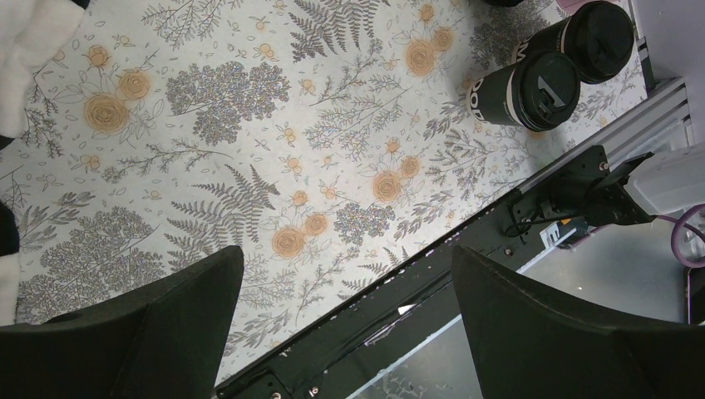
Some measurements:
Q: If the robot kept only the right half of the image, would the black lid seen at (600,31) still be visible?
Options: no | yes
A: yes
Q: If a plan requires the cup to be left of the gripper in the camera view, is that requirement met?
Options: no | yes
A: no
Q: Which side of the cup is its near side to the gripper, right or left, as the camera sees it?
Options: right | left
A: left
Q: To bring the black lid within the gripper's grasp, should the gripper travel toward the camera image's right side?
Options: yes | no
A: yes
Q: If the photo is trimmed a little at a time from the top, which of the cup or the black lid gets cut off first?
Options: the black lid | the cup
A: the black lid
